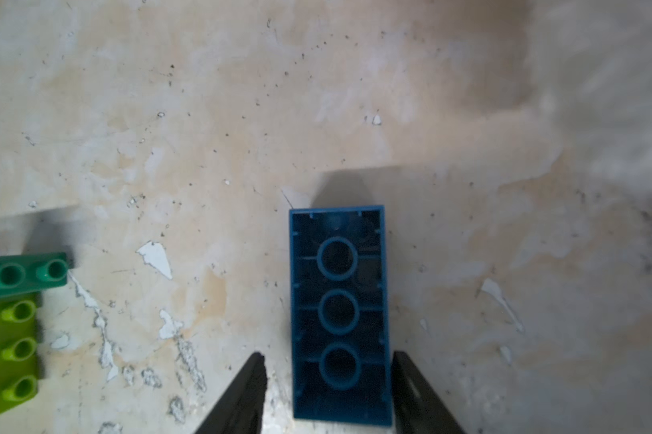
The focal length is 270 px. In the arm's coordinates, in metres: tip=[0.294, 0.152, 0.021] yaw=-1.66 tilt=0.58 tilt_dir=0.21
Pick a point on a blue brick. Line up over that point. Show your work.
Blue brick: at (341, 362)
Spot straight below the gripper: (321, 367)
Gap right in the picture ≈ 0.007 m
Gap up in the picture ≈ 0.003 m
Picture right, in the arm's axes = (cos(yaw), sin(yaw)) = (cos(-1.66), sin(-1.66)) = (-0.089, -0.996)
Picture up, in the arm's axes = (-sin(yaw), cos(yaw)) = (0.996, -0.089)
Move = gap right * picture right + gap up * picture up = 0.007 * (-0.089, -0.996) + 0.003 * (0.996, -0.089) = (0.002, -0.007) m
Target = tip + move = (0.294, 0.152) + (0.002, -0.007) = (0.296, 0.145) m
Length of the move = sqrt(0.002^2 + (-0.007)^2) = 0.007 m
Lined up before moving (within 0.02 m)? 0.007 < 0.02, so yes
